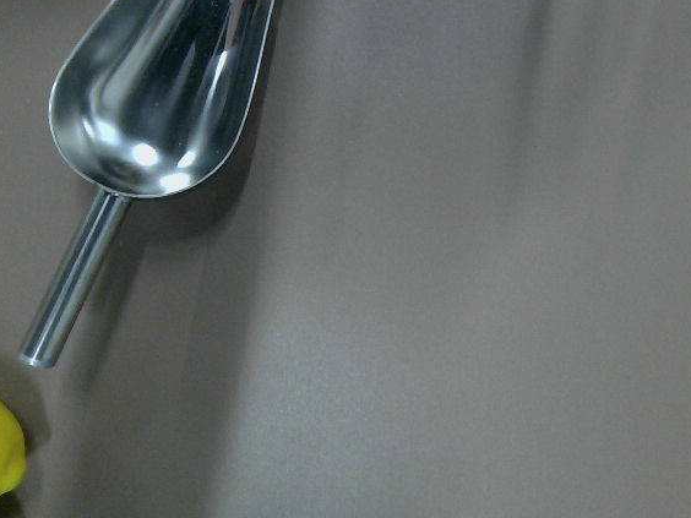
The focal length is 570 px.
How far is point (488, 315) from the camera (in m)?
0.341
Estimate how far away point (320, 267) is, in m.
0.338
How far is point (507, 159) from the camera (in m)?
0.337
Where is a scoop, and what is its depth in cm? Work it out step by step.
Pixel: (158, 64)
Opposite edges: (51, 94), (176, 193)
Size in pixels = √((176 - 51)² + (193 - 94)²) = 159 px
Actual size ≈ 8.1 cm
Distance = focal length · actual size / size in pixels = 570 · 8.1 / 159 = 29.0 cm
